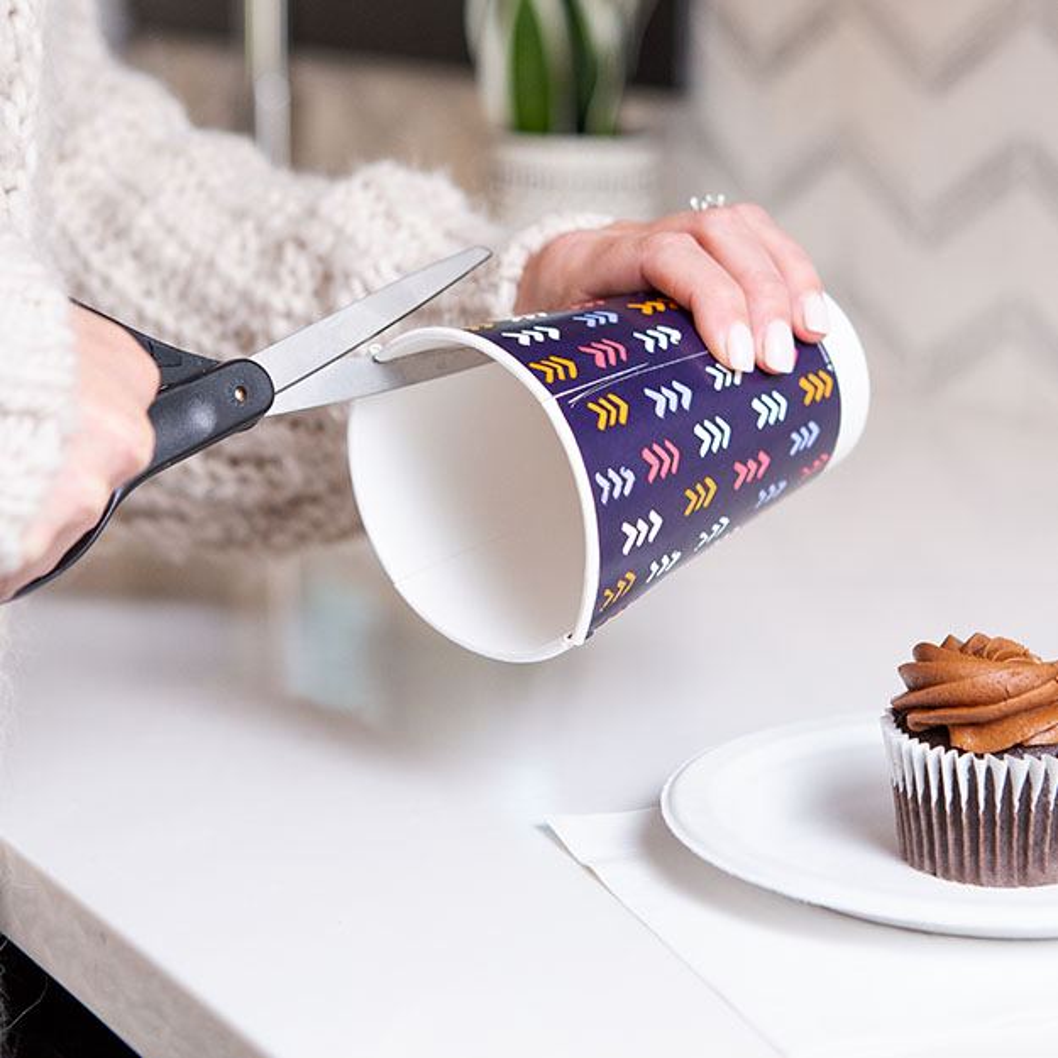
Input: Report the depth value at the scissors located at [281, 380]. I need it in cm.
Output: 77.2 cm.
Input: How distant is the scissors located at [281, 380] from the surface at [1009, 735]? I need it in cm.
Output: 21.4 cm.
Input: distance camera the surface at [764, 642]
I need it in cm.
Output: 95.5 cm.
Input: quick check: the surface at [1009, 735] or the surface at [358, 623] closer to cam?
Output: The surface at [1009, 735].
